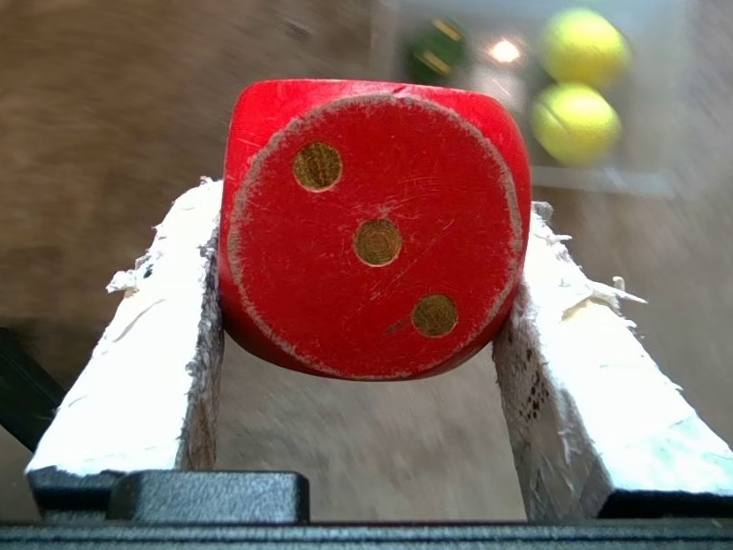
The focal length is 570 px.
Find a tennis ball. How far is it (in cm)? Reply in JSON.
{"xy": [575, 124], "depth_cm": 51.3}
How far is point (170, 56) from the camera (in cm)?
56.0
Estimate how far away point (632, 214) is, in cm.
56.4
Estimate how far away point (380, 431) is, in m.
0.57
